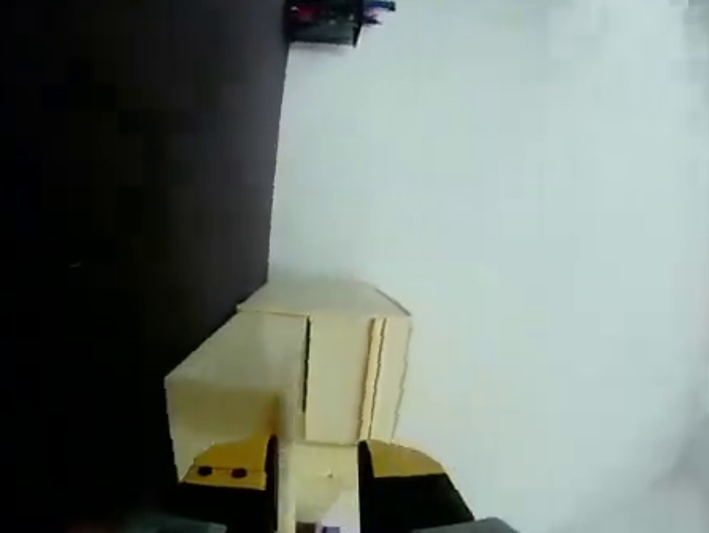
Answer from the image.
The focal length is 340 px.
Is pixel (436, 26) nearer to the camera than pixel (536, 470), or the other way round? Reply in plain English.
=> Pixel (436, 26), by the look of it.
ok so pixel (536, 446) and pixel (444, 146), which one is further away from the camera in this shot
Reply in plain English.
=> pixel (536, 446)
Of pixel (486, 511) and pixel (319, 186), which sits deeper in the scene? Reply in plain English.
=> Pixel (486, 511), by depth.
